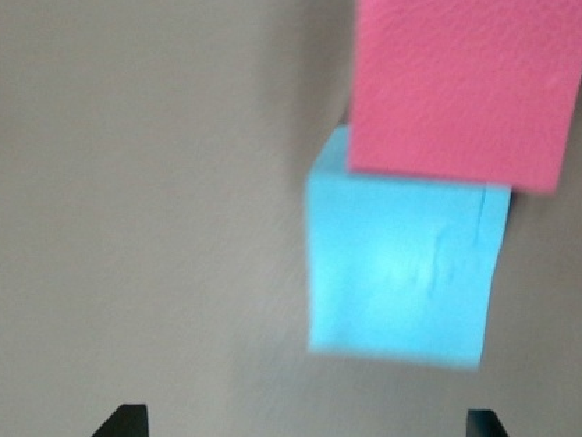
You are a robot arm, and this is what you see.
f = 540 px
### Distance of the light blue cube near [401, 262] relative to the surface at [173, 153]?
114 millimeters

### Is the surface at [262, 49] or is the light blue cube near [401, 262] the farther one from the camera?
the surface at [262, 49]

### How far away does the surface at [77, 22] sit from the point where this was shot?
217 millimeters

